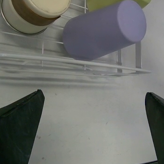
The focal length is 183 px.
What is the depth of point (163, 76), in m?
0.606
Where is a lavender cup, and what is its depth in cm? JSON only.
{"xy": [106, 30], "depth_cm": 25.1}
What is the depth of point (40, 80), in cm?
33.9
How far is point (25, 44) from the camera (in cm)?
32.7
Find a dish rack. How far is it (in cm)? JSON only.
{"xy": [65, 60], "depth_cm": 21.8}
